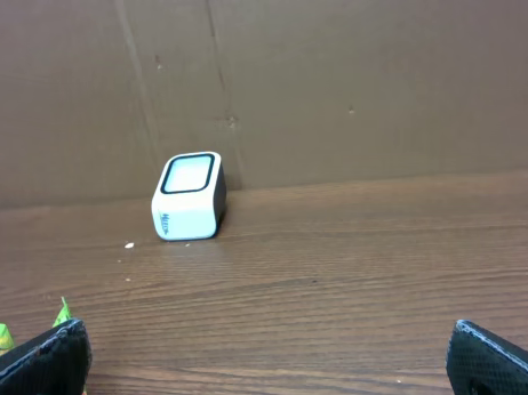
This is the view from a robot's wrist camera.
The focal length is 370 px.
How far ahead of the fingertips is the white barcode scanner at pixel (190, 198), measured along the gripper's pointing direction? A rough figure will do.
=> About 39 cm.
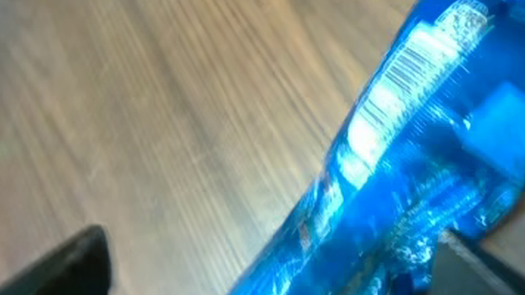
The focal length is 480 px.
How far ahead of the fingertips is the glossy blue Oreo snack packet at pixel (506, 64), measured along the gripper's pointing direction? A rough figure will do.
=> About 3 cm.
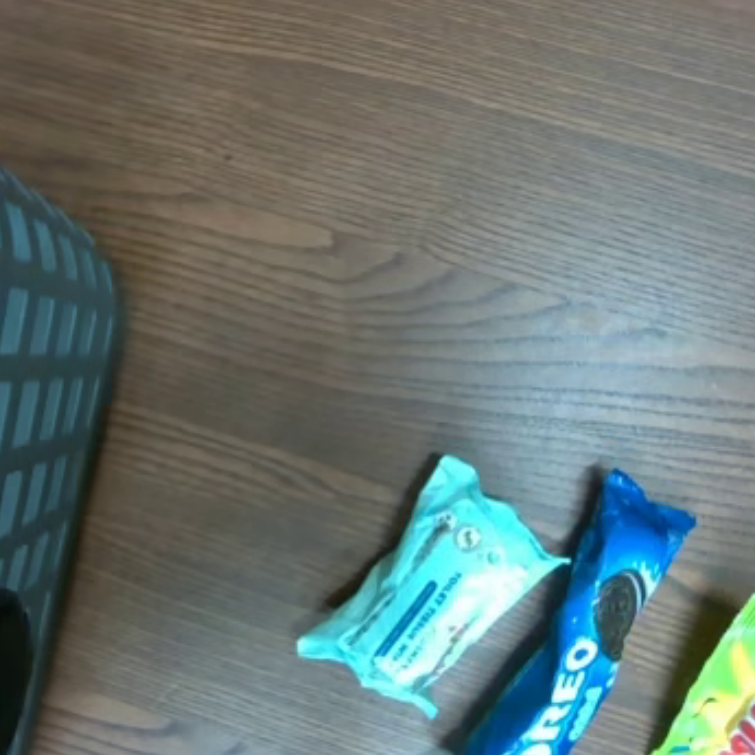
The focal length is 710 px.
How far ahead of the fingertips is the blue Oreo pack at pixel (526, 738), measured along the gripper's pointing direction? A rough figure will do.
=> About 16 cm.
